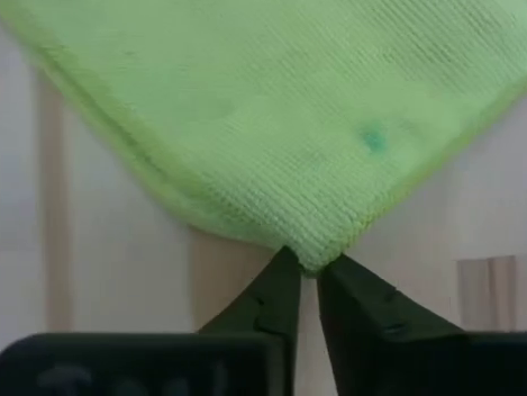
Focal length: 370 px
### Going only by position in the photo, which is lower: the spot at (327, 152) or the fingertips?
the fingertips

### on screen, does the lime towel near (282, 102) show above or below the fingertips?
above

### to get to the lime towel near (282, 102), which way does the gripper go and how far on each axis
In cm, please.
left 0.7, then up 4.3, then forward 1.8

